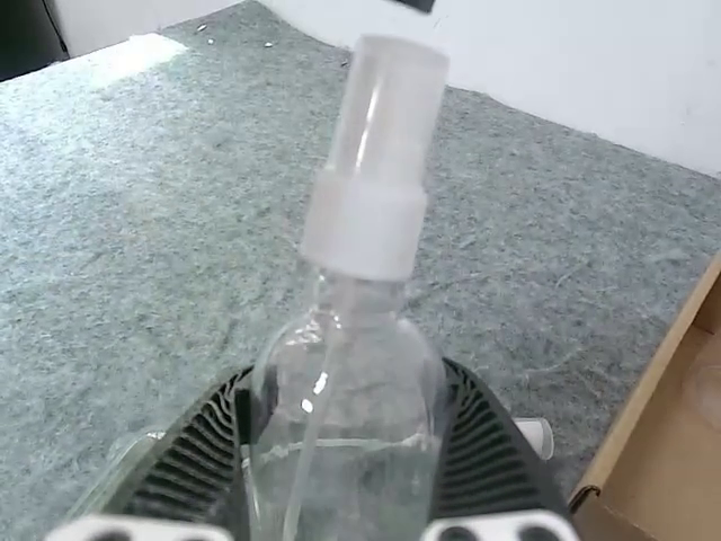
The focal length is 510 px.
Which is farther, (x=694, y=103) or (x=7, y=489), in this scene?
(x=694, y=103)

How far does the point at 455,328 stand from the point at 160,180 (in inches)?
9.15

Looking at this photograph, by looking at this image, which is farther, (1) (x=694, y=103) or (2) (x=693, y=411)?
(1) (x=694, y=103)

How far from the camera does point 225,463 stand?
9.3cm

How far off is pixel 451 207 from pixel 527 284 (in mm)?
78

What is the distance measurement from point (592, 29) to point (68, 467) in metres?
0.429

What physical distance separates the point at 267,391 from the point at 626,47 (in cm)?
38.3

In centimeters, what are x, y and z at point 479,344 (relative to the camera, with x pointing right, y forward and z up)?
(5.8, 27.0, -3.9)

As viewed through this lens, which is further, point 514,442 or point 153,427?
point 153,427

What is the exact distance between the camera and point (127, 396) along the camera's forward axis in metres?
0.247

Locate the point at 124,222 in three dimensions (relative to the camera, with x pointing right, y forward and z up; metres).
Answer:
(-0.160, 0.333, 0.032)

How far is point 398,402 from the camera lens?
113mm

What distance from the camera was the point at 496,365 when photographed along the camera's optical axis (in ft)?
0.859

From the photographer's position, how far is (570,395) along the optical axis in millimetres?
249

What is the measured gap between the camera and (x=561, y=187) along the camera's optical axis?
1.189 ft

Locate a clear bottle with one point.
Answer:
(344, 384)

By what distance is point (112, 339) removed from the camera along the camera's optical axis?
0.883 feet

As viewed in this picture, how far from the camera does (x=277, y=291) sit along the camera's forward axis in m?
0.293
